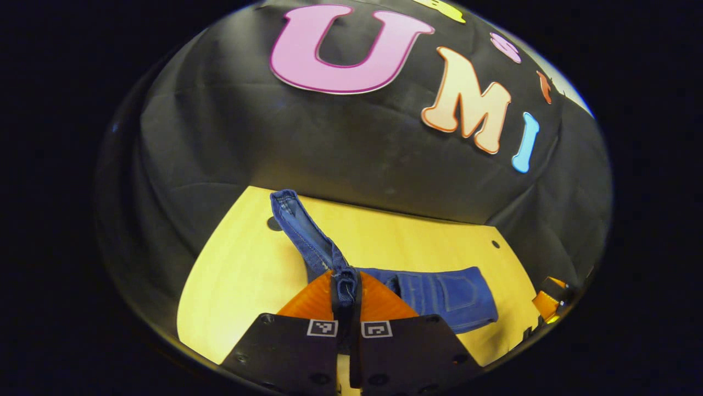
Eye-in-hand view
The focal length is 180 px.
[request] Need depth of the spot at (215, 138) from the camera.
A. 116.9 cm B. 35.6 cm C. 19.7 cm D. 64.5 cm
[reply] B. 35.6 cm
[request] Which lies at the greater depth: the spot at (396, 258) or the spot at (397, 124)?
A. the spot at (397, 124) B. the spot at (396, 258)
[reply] B. the spot at (396, 258)
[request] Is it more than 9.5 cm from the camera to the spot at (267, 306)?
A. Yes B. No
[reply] A. Yes
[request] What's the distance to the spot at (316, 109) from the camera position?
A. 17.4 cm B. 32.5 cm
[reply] B. 32.5 cm
